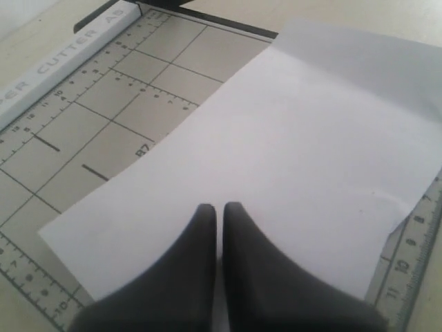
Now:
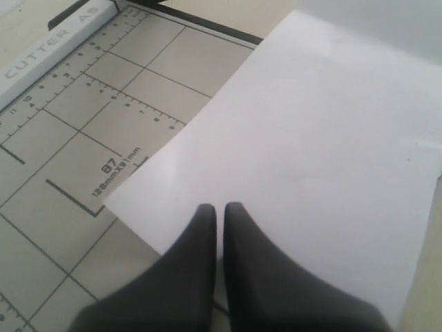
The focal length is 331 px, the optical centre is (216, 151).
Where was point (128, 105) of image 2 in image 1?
[156, 96]
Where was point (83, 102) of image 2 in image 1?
[113, 95]
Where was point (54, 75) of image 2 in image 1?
[84, 71]
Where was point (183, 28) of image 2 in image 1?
[204, 27]
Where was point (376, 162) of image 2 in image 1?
[402, 139]
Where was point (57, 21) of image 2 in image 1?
[84, 23]
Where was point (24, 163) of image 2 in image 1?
[59, 150]
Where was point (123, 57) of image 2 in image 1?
[149, 54]
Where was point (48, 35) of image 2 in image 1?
[75, 36]
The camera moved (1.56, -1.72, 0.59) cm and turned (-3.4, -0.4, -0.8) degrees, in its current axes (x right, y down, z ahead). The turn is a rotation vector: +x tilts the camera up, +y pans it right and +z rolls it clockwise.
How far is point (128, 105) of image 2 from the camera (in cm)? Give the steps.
In image 1: (156, 96)
Lens distortion: small
Without the rotation = (156, 96) rotated by (3.4, 0.4, 0.8) degrees = (159, 75)
Parallax in x = 159 - 128 = 31 px
Pixels from centre = 159 - 216 = -57 px
Depth = (focal length × move right - pixels from centre × move ahead) / parallax = (331 × 1.56 - (-57) × 0.59) / 31 = (516.36 - (-33.63)) / 31 = 549.99 / 31 = 17.7 cm
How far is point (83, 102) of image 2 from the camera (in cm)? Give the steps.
In image 1: (113, 95)
Lens distortion: small
Without the rotation = (113, 95) rotated by (3.4, 0.4, 0.8) degrees = (115, 73)
Parallax in x = 115 - 83 = 32 px
Pixels from centre = 115 - 216 = -101 px
Depth = (focal length × move right - pixels from centre × move ahead) / parallax = (331 × 1.56 - (-101) × 0.59) / 32 = (516.36 - (-59.59)) / 32 = 575.95 / 32 = 18.0 cm
